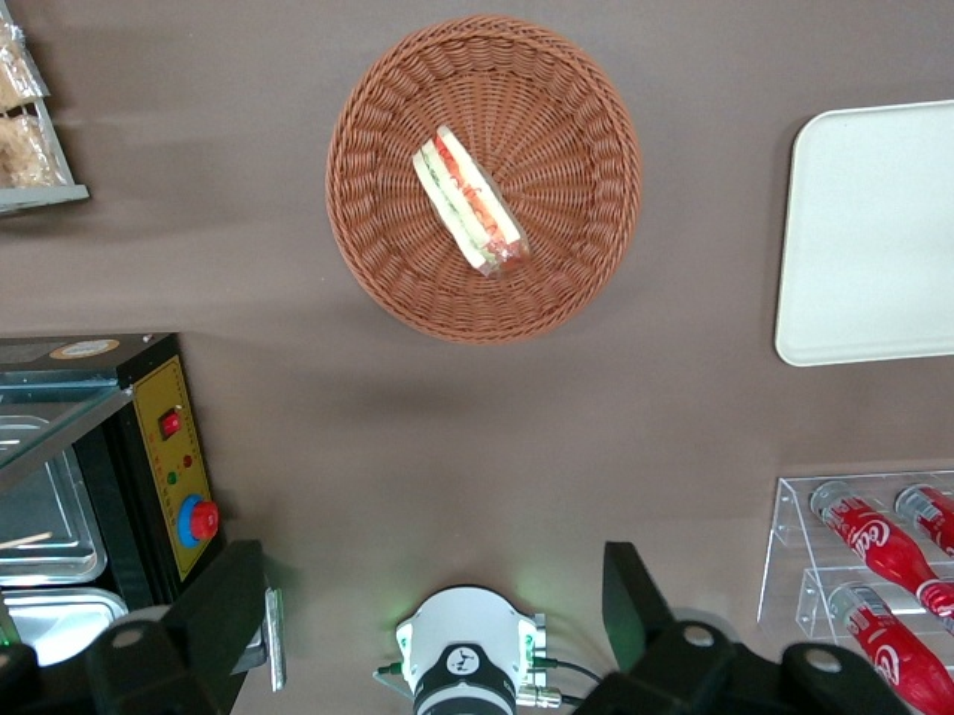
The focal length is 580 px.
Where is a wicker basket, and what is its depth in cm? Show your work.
Position in the image: (486, 179)
Edges: (327, 179), (640, 179)
Size in the image = 640 - 327 = 313 px
Real size ~ 28.9 cm
Depth = focal length * real size / size in the image = 580 * 28.9 / 313 = 53.6 cm
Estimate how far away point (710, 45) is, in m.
0.544
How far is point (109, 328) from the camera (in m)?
0.640
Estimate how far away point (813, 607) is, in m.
0.758
